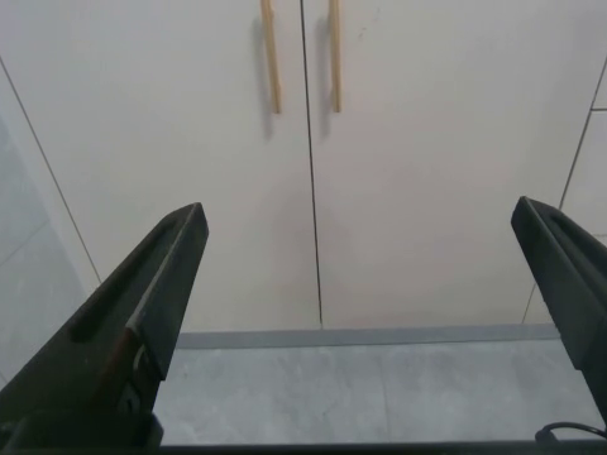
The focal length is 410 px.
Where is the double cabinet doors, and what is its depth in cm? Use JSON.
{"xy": [435, 164], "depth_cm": 62.0}
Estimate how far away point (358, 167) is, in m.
0.620
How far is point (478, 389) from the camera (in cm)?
84.7
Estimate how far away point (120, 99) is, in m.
0.552
